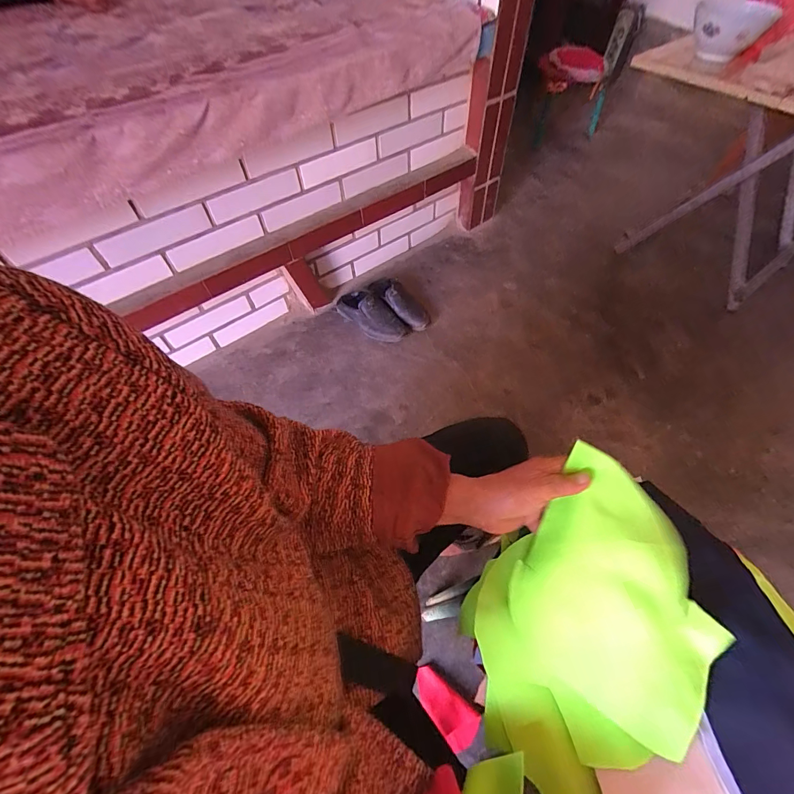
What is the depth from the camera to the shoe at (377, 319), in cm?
115.3
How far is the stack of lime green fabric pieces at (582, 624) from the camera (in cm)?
35.0
